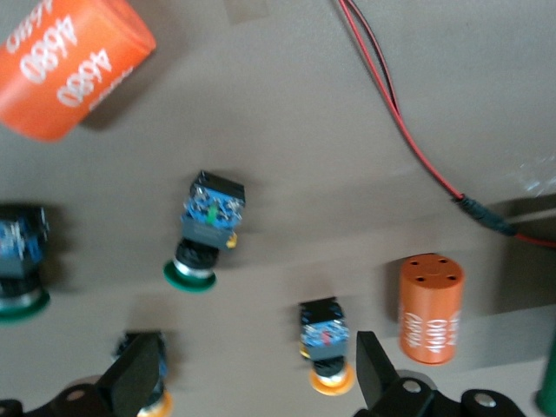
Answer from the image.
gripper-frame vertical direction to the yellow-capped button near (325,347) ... down
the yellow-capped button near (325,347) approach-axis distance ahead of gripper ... 0.103 metres
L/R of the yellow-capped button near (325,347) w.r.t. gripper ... right
